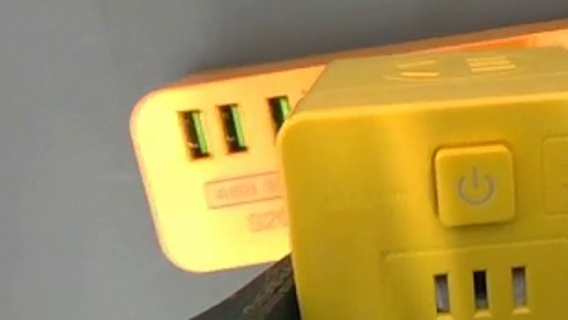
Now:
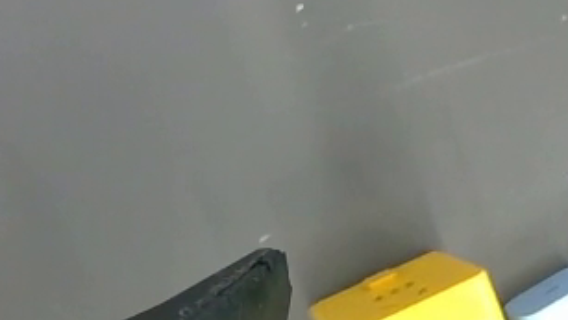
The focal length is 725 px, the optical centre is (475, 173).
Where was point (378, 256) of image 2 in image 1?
out of view
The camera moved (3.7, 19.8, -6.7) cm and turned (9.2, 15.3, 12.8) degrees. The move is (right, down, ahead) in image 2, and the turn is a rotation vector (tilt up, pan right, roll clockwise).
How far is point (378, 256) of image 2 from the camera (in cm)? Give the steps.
Match in image 1: out of view, so can't triangulate
Estimated depth ≈ 30.4 cm
